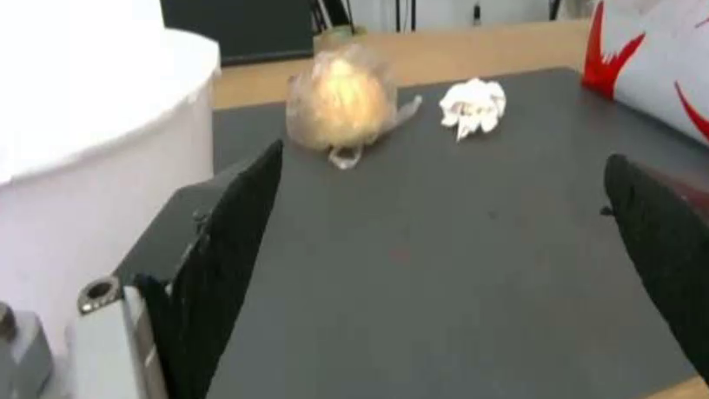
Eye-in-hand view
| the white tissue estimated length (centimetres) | 6.2 |
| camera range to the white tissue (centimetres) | 40.4 |
